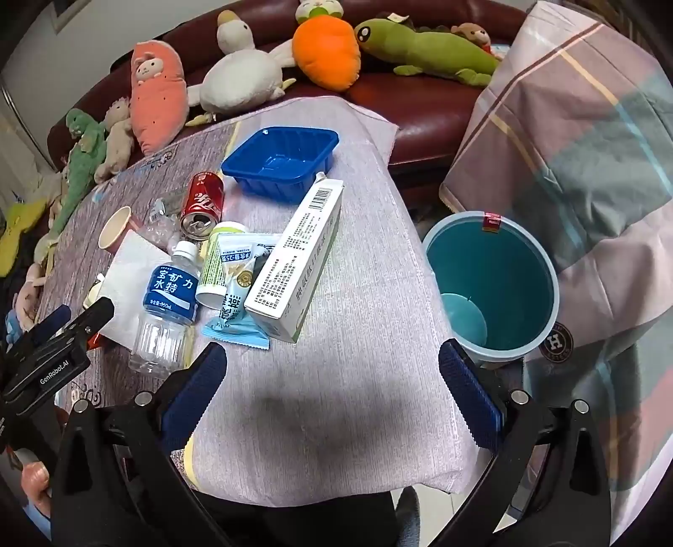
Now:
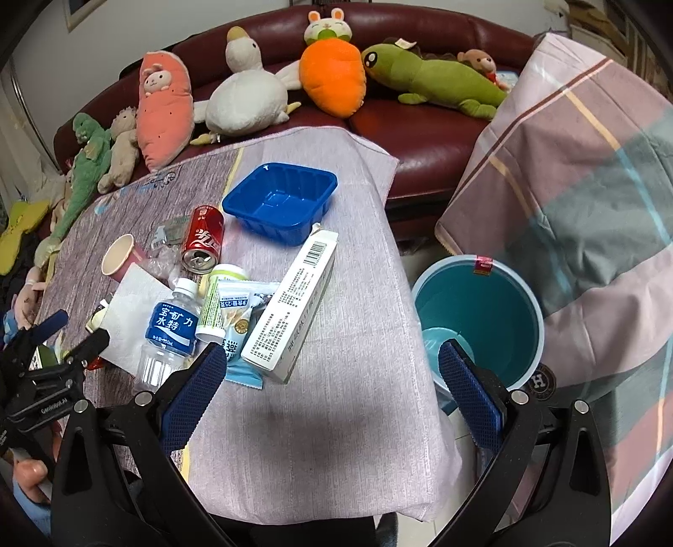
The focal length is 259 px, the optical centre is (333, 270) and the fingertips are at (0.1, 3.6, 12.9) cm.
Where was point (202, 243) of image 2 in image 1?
[201, 206]
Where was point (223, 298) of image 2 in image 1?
[224, 252]
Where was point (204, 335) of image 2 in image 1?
[204, 294]
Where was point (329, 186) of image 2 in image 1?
[331, 142]
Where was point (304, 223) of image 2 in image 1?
[307, 176]
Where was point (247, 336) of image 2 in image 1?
[250, 287]
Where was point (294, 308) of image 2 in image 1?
[301, 251]
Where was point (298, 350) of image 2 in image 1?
[307, 303]
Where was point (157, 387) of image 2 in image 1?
[155, 362]
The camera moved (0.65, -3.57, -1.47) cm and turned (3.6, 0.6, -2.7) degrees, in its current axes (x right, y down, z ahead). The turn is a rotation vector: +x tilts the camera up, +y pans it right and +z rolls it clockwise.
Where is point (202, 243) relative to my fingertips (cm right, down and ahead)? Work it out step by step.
Same point in image 1: (201, 206)
Lens distortion: too large to triangulate
Depth by eye: about 30.9 cm
Right of the camera: about -17.3 cm
Down from the camera: about -3.5 cm
From the fingertips = (right, down, depth) - fingertips = (-17.3, -3.5, 30.9) - (0.1, 3.6, 12.9) = (-17.4, -7.1, 18.0) cm
Would the fingertips close on that exact spot? no
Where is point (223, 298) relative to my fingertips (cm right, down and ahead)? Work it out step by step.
Same point in image 1: (224, 252)
Lens distortion: too large to triangulate
Depth by eye: about 24.2 cm
Right of the camera: about -11.0 cm
Down from the camera: about 2.8 cm
From the fingertips = (right, down, depth) - fingertips = (-11.0, 2.8, 24.2) - (0.1, 3.6, 12.9) = (-11.1, -0.8, 11.3) cm
Would the fingertips close on that exact spot? no
